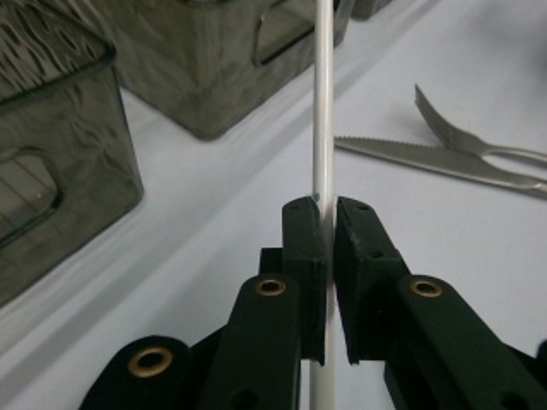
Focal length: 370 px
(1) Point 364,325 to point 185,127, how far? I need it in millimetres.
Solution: It comes to 164 mm.
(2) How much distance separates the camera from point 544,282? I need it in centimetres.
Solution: Maybe 18.1 cm.
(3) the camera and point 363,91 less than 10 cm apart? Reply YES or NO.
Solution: NO.
